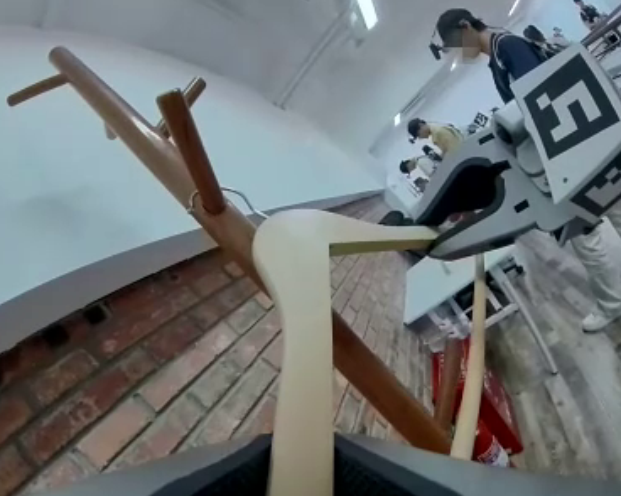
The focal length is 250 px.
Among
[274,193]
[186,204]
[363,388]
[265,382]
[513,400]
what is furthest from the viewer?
[513,400]

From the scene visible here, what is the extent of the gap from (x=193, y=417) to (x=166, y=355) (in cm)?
12.0

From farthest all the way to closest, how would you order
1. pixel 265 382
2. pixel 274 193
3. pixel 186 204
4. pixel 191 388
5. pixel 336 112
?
pixel 336 112 → pixel 274 193 → pixel 265 382 → pixel 191 388 → pixel 186 204

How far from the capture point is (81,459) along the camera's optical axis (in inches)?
6.98

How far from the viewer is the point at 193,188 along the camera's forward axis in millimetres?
204

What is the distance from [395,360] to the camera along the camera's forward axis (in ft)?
2.863

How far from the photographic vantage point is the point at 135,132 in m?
0.216

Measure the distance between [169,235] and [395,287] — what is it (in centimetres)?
128.8

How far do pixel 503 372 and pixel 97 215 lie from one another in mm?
1858

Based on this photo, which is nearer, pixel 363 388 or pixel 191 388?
pixel 363 388

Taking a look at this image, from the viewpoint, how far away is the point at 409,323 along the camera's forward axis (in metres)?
1.136

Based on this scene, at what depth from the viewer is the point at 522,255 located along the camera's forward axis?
6.653 ft

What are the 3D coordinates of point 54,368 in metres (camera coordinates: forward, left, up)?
(0.236, 0.370, -0.149)

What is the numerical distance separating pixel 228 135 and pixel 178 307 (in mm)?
805

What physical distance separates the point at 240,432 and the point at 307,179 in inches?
43.40

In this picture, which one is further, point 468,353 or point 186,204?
point 468,353

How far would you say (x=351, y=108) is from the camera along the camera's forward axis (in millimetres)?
3921

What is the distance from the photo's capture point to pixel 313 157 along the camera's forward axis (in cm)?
175.0

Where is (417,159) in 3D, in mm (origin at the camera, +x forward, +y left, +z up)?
(3569, -1496, 1291)

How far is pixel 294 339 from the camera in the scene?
0.102m

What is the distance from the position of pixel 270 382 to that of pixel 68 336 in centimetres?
38.5

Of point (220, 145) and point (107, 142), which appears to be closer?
point (107, 142)

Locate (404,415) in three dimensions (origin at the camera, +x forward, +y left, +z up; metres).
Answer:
(0.177, -0.082, -0.136)
